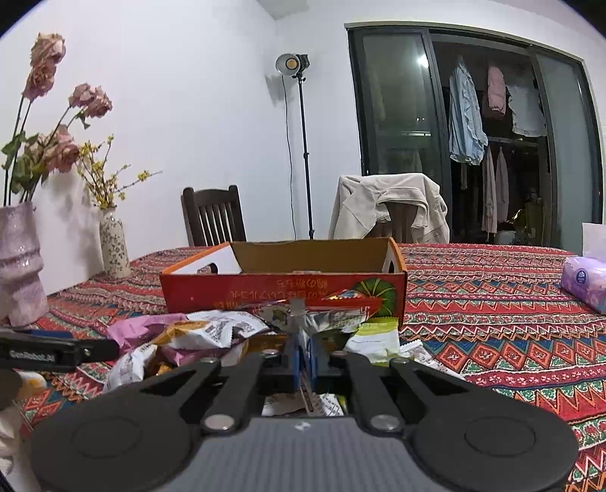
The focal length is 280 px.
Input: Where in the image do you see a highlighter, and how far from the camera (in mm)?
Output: not in view
